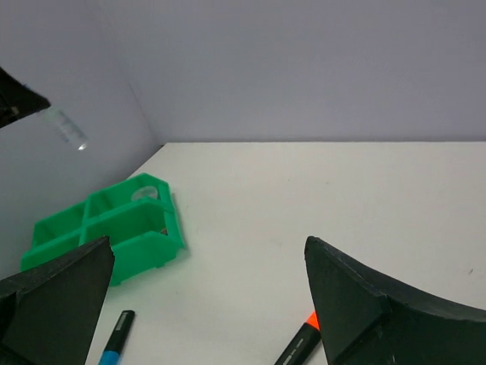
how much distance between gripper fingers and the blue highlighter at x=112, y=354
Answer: About 41.1 cm
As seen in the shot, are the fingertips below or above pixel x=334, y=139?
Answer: Below
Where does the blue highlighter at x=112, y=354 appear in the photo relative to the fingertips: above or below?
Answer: Below
